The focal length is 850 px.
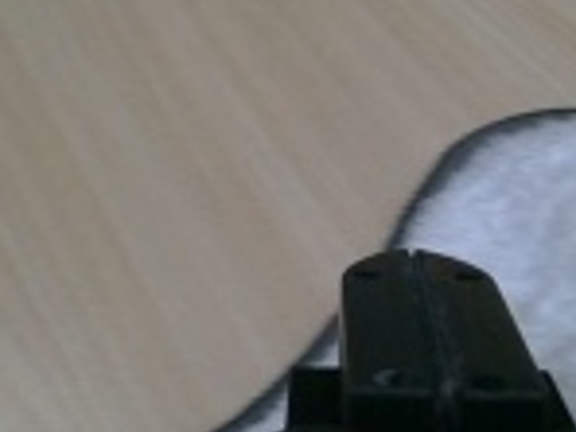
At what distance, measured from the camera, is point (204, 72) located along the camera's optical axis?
0.214m

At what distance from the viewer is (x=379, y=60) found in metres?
0.205

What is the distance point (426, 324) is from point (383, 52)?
0.129 m

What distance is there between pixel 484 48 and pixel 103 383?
11.6 cm

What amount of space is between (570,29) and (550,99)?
0.072ft

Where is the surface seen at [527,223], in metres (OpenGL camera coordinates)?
(0.049, -0.002, -0.172)

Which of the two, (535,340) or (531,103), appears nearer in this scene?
(535,340)

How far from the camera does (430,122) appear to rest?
192mm

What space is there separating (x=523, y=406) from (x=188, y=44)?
0.544 feet

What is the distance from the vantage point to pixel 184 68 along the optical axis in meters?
0.216

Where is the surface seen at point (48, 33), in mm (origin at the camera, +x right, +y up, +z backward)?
(-64, 49, -233)

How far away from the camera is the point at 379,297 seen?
94mm

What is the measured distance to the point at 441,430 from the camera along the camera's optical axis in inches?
2.94

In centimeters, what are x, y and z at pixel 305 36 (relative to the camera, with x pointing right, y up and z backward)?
(0.5, 4.4, -21.4)

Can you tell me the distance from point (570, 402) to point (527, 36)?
92 mm

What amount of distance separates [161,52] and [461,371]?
0.528 feet

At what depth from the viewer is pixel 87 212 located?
0.643 ft

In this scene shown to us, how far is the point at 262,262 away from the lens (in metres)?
0.179

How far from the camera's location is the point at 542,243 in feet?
0.554
